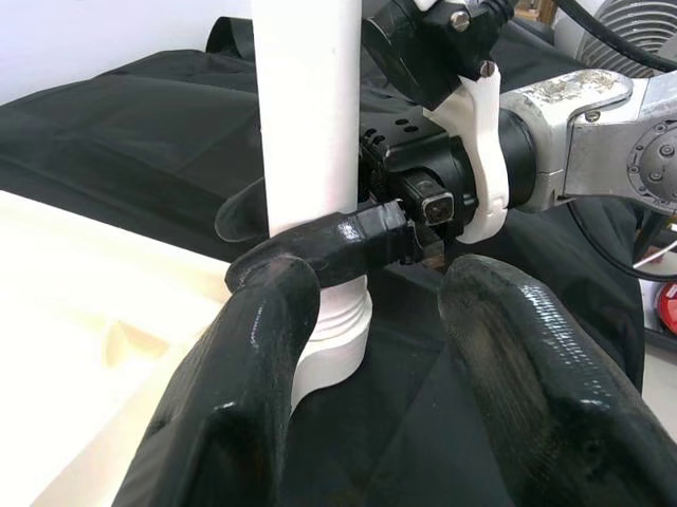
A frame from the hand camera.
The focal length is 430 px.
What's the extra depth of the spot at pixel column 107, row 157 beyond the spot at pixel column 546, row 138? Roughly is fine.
7 in

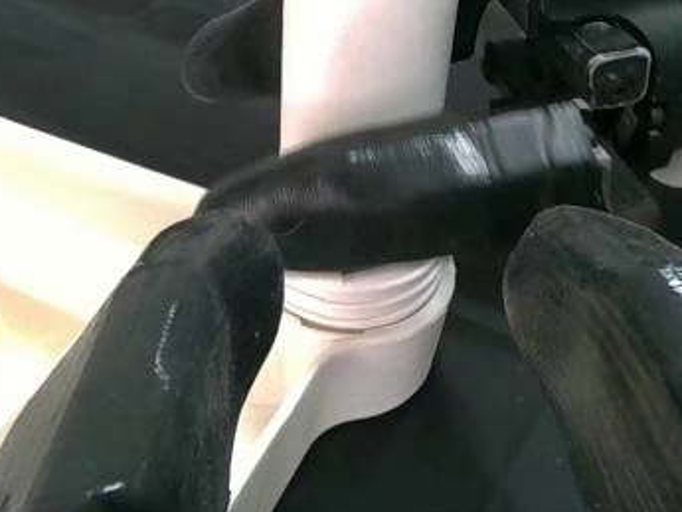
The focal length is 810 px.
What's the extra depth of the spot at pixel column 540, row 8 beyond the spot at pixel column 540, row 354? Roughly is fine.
3 in

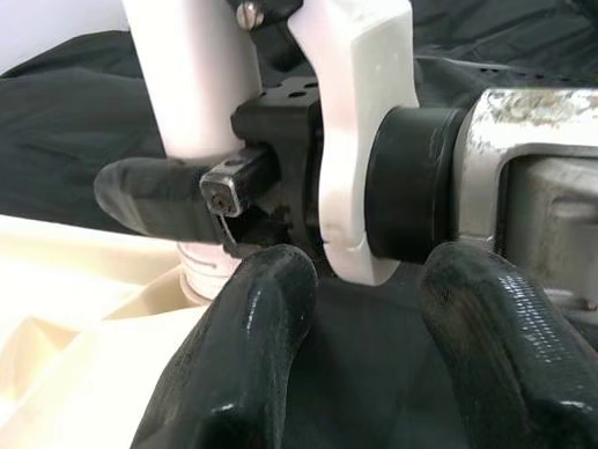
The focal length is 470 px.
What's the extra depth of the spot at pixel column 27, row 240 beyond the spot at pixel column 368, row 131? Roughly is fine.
5 in

